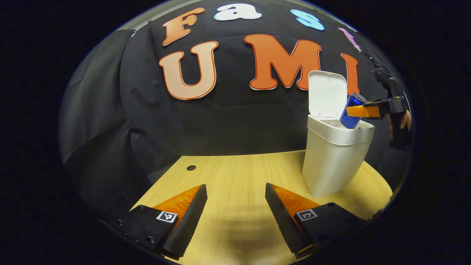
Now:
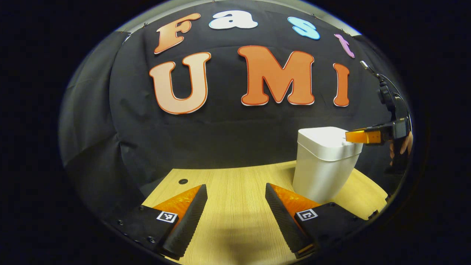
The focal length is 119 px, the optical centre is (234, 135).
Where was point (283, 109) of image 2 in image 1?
[293, 95]
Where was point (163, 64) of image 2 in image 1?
[172, 54]
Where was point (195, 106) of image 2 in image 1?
[204, 91]
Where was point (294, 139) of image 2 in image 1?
[304, 124]
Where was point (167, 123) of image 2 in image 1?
[177, 109]
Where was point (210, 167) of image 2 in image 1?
[219, 154]
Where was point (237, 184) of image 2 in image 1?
[245, 171]
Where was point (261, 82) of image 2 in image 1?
[269, 67]
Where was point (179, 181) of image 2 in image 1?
[187, 168]
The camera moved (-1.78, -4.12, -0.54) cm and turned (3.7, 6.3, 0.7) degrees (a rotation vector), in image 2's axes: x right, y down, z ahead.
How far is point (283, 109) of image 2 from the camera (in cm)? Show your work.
Match in image 1: (293, 95)
Lens distortion: too large to triangulate
Depth ≈ 49.6 cm
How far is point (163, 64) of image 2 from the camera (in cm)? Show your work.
Match in image 1: (172, 54)
Lens distortion: too large to triangulate
Depth ≈ 36.9 cm
